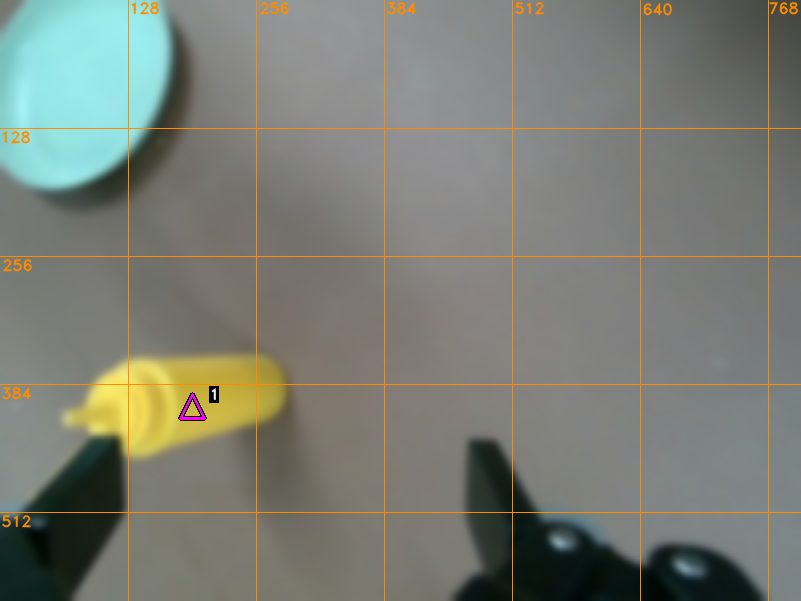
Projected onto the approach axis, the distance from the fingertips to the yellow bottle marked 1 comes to 137 mm.
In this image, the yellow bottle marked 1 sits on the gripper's left.
